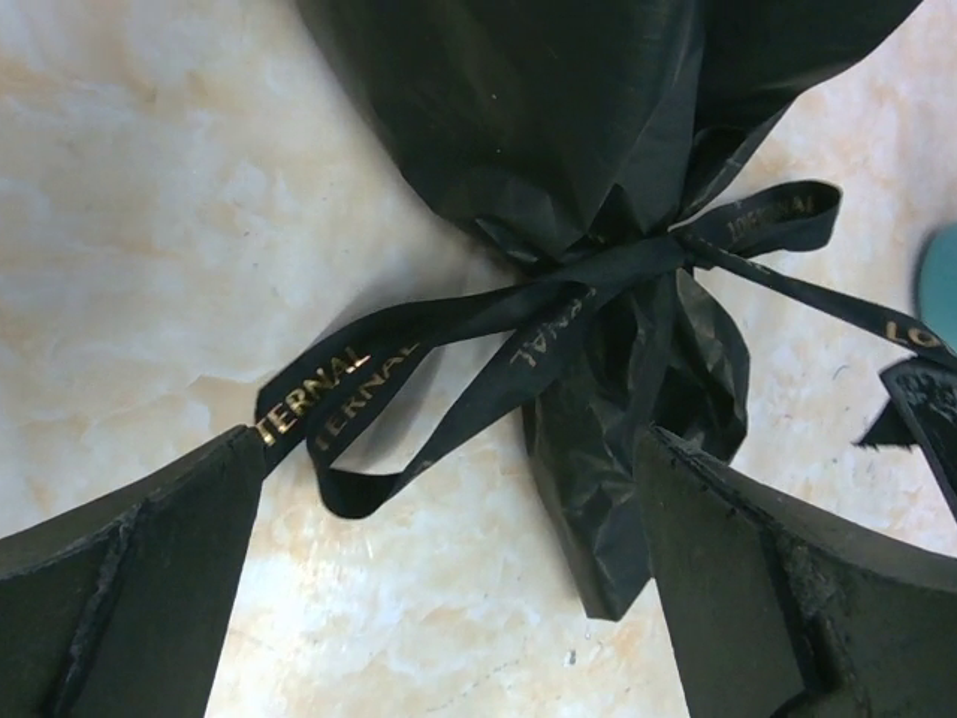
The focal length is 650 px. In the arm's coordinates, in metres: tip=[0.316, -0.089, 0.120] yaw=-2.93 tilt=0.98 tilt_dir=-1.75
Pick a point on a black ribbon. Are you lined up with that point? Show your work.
Black ribbon: pixel (322, 400)
Spot straight below the gripper: (318, 413)
Offset right in the image ≈ 0.003 m
Offset up in the image ≈ 0.004 m
Image right, in the arm's axes = (cos(yaw), sin(yaw)) = (cos(-2.93), sin(-2.93)) = (-0.978, -0.210)
Image up, in the arm's axes = (-sin(yaw), cos(yaw)) = (0.210, -0.978)
Move = offset right × image right + offset up × image up = 0.003 × (-0.978, -0.210) + 0.004 × (0.210, -0.978) = (-0.002, -0.005) m
Target = tip + move = (0.316, -0.089) + (-0.002, -0.005) = (0.314, -0.094) m
Distance to move = √((-0.002)² + (-0.005)²) = 0.005 m
Lined up (within 0.02 m)? 0.005 < 0.02, so yes
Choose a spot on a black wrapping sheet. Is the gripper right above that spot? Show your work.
Black wrapping sheet: pixel (568, 115)
Spot straight below the gripper: (318, 413)
Offset right in the image ≈ 0.048 m
Offset up in the image ≈ 0.089 m
Image right, in the arm's axes = (cos(yaw), sin(yaw)) = (cos(-2.93), sin(-2.93)) = (-0.978, -0.210)
Image up, in the arm's axes = (-sin(yaw), cos(yaw)) = (0.210, -0.978)
Move = offset right × image right + offset up × image up = 0.048 × (-0.978, -0.210) + 0.089 × (0.210, -0.978) = (-0.028, -0.097) m
Target = tip + move = (0.316, -0.089) + (-0.028, -0.097) = (0.288, -0.186) m
Distance to move = √((-0.028)² + (-0.097)²) = 0.101 m
Lined up (within 0.02 m)? 0.101 ≥ 0.02, so no
